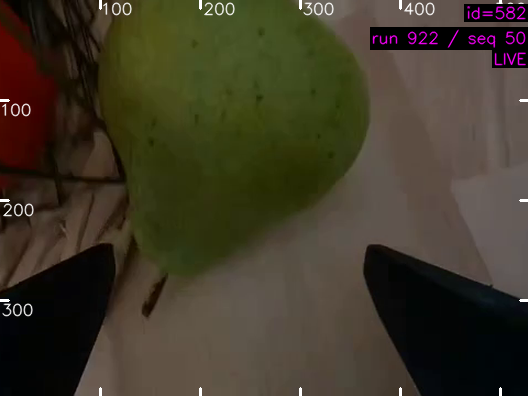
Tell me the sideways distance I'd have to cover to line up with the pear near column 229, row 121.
Left 0.6 cm.
